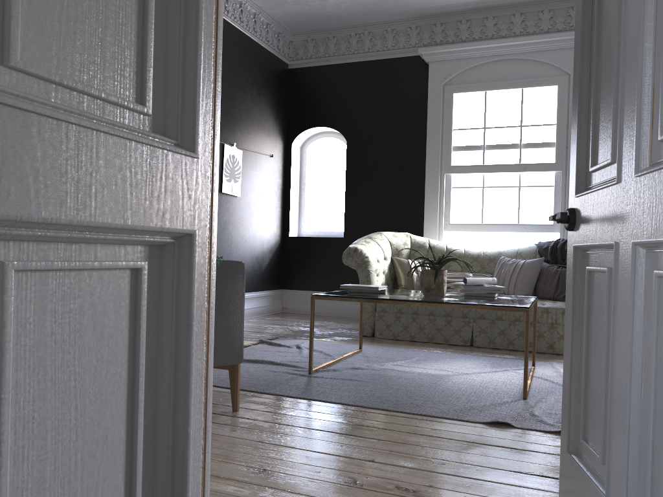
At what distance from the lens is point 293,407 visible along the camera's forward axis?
3153 millimetres

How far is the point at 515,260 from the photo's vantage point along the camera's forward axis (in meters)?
6.12

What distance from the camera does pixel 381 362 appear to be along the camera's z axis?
14.8 feet

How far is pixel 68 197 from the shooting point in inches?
36.3

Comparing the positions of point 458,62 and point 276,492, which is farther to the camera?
point 458,62

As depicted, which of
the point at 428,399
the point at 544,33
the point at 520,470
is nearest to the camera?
the point at 520,470

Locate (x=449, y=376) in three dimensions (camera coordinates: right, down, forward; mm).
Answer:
(834, 826, 4076)

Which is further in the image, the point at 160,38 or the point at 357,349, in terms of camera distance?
the point at 357,349

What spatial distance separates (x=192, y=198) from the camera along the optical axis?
123cm

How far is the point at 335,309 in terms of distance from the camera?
25.7ft

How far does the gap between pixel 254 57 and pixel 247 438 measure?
5.79m

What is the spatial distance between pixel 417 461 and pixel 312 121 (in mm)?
6305

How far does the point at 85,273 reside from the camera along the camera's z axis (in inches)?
39.9

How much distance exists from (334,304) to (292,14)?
3.83 m

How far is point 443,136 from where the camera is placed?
7.22 m

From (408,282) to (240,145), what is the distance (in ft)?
8.74

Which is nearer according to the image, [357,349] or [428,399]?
[428,399]

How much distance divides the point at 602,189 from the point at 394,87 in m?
6.27

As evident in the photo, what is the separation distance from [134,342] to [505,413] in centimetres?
251

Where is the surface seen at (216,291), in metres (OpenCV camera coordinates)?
(-0.59, 0.16, 2.92)

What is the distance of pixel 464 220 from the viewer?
283 inches

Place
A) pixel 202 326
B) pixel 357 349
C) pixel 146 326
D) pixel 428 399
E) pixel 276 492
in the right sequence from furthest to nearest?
pixel 357 349 > pixel 428 399 > pixel 276 492 > pixel 202 326 > pixel 146 326

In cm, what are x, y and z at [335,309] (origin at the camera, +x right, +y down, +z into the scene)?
(6, 68, 783)
